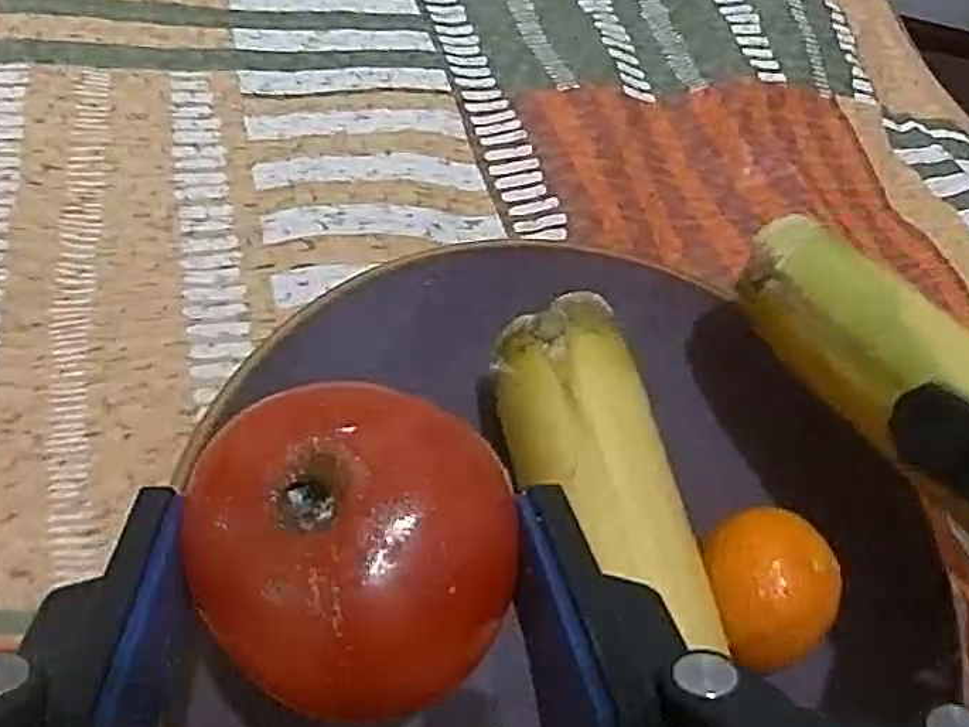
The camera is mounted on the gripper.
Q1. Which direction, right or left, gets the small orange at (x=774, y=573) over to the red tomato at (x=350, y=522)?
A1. left

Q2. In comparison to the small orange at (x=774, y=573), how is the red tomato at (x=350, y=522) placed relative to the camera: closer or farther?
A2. closer

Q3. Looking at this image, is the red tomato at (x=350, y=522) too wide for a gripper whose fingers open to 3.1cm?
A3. yes

